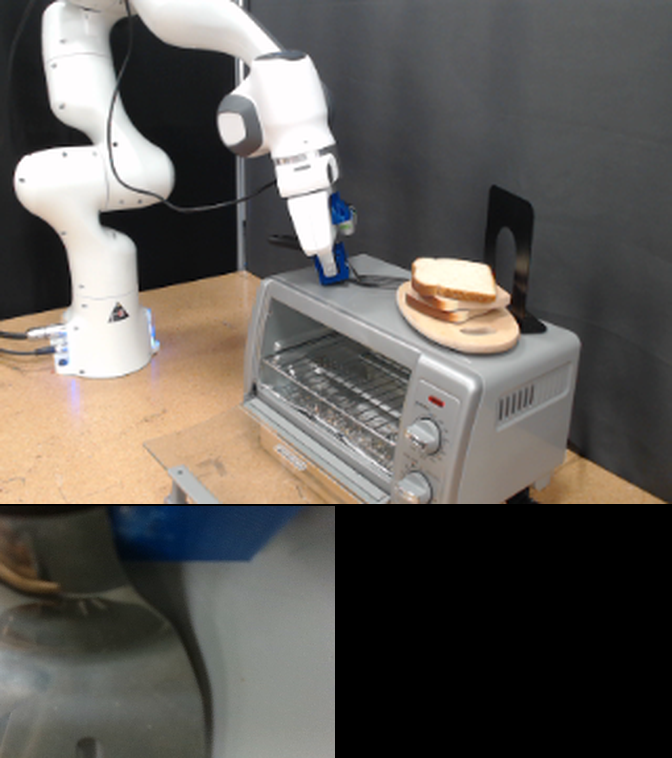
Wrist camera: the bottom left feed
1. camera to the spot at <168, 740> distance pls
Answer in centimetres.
19.0 centimetres
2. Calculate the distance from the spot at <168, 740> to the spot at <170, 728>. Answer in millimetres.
6 millimetres
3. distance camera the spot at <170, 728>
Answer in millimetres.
190 millimetres
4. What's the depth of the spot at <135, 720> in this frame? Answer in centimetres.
18.5 centimetres
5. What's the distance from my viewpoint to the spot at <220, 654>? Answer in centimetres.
20.8 centimetres
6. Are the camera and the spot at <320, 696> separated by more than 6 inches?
Yep
